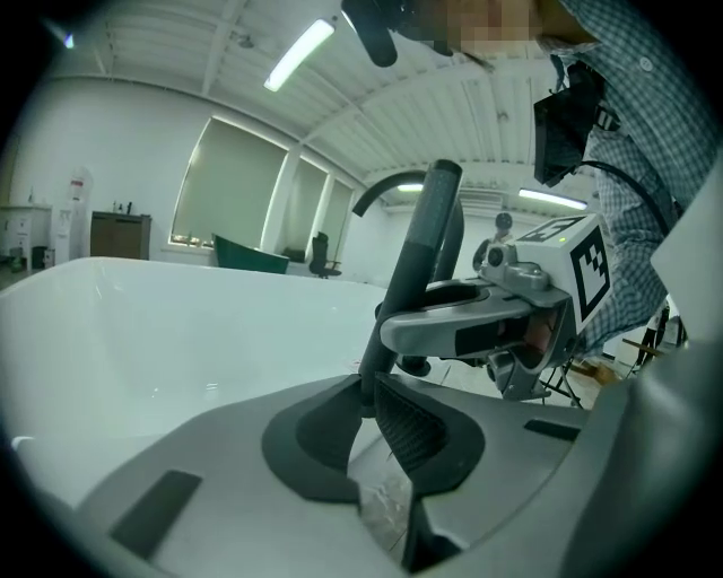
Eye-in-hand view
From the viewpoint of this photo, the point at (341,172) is 374.2 centimetres away.
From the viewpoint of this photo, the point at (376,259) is 530.0 centimetres away.
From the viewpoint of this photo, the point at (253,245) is 300.3 centimetres away.
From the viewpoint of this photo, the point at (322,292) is 94.5 centimetres away.
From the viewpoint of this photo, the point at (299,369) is 75.8 centimetres away.
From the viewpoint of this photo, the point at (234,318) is 58.1 centimetres away.
